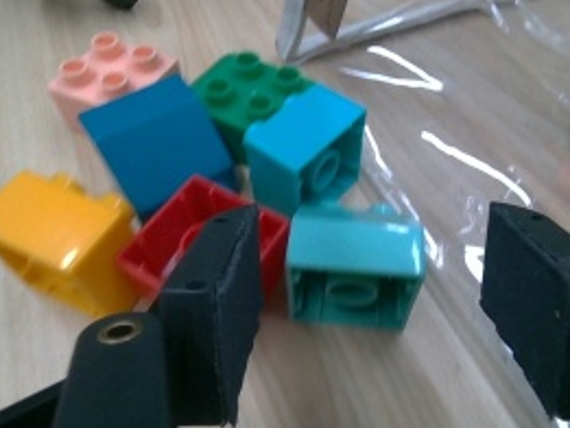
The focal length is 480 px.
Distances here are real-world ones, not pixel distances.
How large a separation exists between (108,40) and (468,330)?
0.154 metres

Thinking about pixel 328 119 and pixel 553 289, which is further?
pixel 328 119

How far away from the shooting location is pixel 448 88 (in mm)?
186

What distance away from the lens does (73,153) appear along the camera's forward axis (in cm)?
17.3

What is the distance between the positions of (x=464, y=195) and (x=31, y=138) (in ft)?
0.502

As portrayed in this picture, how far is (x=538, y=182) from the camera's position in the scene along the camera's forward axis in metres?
0.156

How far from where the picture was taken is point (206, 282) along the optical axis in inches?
2.75

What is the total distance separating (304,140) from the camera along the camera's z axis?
12.9 centimetres

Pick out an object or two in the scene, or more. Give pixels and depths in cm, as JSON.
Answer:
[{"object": "teal brick", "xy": [352, 265], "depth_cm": 10.6}]

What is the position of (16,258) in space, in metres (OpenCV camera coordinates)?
(-0.068, 0.011, 0.129)

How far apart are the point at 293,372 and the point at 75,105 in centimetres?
11.3

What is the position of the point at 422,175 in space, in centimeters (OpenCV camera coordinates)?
(4.8, -1.3, 16.0)

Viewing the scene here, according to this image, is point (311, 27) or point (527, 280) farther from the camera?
point (311, 27)

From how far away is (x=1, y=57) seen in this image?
8.13 inches

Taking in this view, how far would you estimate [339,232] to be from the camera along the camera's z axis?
112 mm

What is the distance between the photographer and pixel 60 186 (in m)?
0.124

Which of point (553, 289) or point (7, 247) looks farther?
point (7, 247)

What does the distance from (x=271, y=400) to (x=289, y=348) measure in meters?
0.014
